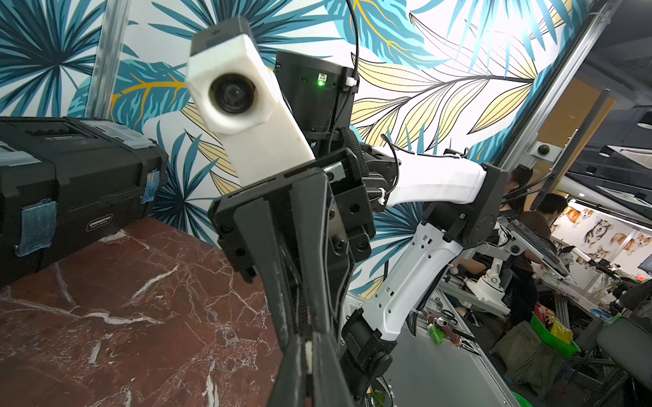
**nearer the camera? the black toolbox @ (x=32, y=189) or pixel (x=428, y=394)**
the black toolbox @ (x=32, y=189)

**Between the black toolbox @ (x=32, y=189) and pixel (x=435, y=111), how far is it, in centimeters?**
approximately 80.7 centimeters

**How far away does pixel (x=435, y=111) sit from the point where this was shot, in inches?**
approximately 27.7 inches

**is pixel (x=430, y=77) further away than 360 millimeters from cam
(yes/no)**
yes

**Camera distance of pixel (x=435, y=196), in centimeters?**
approximately 36.8 centimeters

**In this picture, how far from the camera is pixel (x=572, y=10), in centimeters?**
approximately 65.8 centimeters

